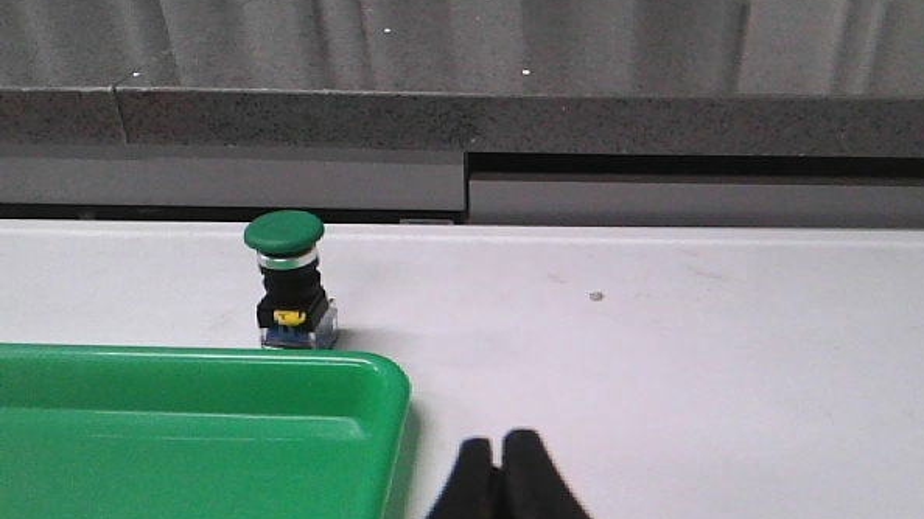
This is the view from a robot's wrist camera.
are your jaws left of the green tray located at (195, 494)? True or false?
false

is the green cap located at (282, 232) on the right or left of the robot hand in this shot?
left

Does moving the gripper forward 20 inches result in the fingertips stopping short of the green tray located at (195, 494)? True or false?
false

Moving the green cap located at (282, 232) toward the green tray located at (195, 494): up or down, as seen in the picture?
down

